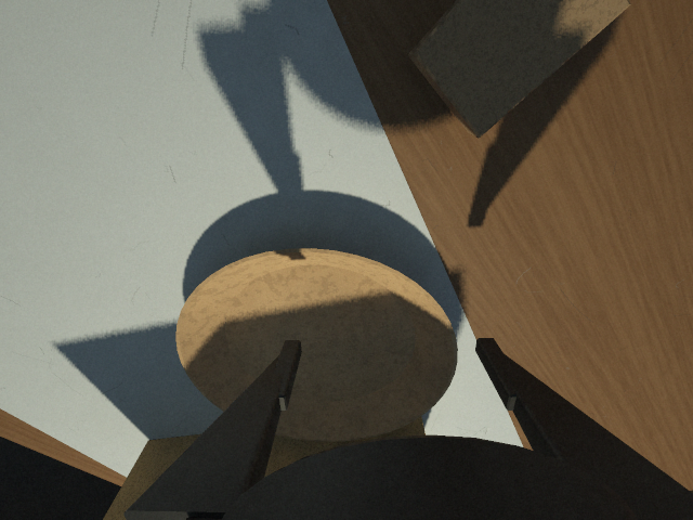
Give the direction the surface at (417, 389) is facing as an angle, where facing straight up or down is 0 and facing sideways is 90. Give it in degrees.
44

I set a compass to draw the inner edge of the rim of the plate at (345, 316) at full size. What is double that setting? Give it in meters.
0.150

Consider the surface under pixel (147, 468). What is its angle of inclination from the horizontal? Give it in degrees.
90

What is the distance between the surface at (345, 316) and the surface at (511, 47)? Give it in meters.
0.136

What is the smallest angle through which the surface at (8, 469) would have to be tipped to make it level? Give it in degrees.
90

